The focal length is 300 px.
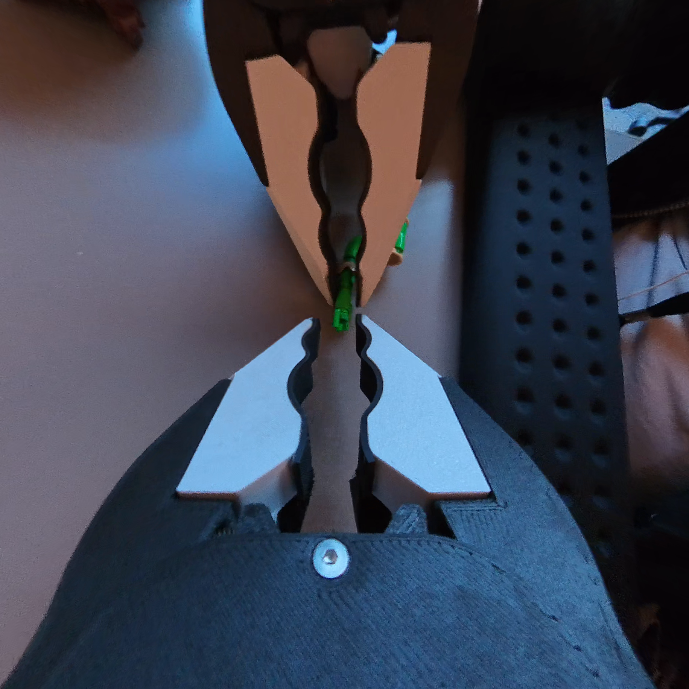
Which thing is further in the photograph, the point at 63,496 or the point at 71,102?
the point at 71,102

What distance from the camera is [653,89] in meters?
0.238

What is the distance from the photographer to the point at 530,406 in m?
0.160

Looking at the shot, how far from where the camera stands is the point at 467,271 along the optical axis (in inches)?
7.50

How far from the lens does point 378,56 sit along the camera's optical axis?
0.431 feet

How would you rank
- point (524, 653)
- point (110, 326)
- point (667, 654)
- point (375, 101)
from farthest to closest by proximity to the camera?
point (667, 654) > point (110, 326) > point (375, 101) > point (524, 653)

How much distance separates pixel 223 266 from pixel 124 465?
10.6 cm

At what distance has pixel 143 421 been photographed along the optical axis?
0.456 ft

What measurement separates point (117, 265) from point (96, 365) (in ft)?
0.166

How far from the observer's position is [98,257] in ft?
0.488

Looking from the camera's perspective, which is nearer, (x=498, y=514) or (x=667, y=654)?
(x=498, y=514)

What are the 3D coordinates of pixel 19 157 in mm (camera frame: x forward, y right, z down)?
(150, -162, -93)

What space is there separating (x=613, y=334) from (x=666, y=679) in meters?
0.281

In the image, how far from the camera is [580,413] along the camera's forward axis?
0.165 meters

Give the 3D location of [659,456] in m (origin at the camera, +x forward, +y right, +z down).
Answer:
(0.222, 0.228, 0.081)

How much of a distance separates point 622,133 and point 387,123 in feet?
0.941

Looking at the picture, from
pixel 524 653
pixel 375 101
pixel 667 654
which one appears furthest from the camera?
pixel 667 654

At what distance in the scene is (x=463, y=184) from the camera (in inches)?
8.20

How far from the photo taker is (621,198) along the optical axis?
0.269m

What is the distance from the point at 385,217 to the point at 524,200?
0.112m

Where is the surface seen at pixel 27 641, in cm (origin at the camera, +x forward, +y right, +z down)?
(11.5, -12.4, 11.6)

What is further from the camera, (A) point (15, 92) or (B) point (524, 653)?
(A) point (15, 92)

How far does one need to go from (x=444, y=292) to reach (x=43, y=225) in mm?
214
